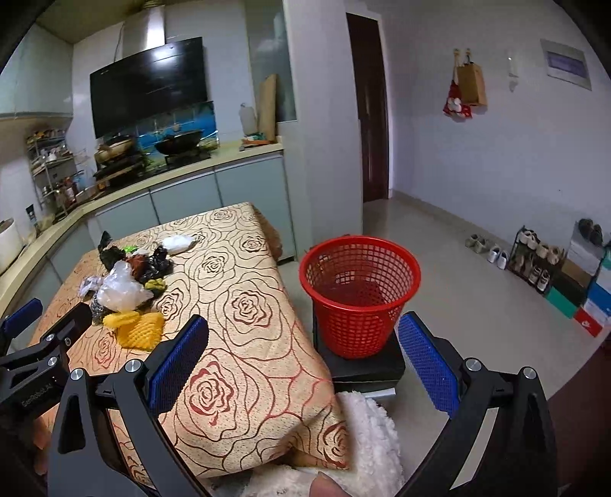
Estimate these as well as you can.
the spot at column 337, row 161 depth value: 107.0 centimetres
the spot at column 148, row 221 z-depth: 104.1 centimetres
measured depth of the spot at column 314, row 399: 20.0 centimetres
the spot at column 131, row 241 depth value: 58.1 centimetres
